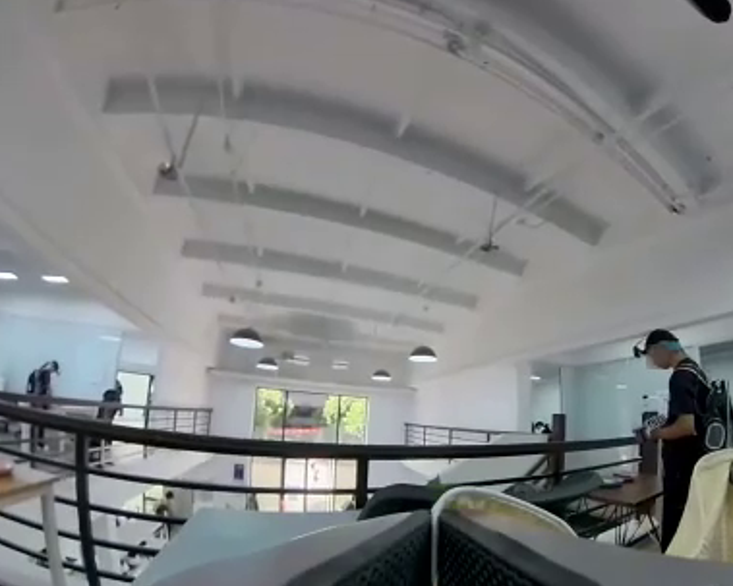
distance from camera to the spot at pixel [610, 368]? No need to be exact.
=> The depth at the spot at pixel [610, 368] is 3.9 metres.
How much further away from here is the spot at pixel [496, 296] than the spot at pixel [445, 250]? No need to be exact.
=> The spot at pixel [496, 296] is farther from the camera than the spot at pixel [445, 250] by 1.0 metres.
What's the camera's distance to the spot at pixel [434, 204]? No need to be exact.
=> The distance between the camera and the spot at pixel [434, 204] comes out to 3.7 metres.
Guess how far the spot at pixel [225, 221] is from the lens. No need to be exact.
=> The image puts the spot at pixel [225, 221] at a depth of 4.4 metres.
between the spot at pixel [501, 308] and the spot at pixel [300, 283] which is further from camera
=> In terms of distance to the camera, between the spot at pixel [501, 308] and the spot at pixel [300, 283] the larger belongs to the spot at pixel [300, 283].
